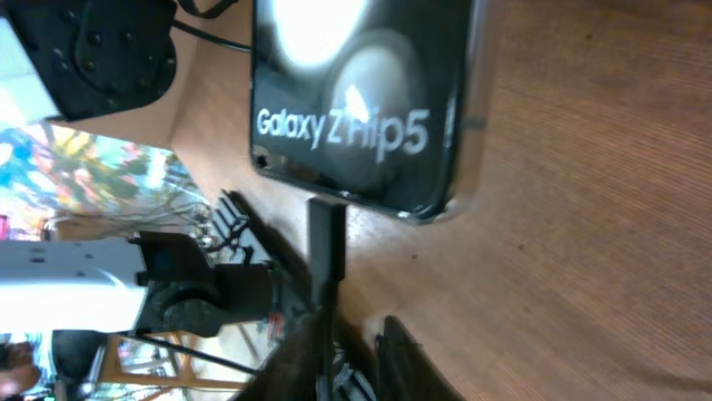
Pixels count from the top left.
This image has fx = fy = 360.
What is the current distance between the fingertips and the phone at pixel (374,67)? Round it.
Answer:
Around 7 cm
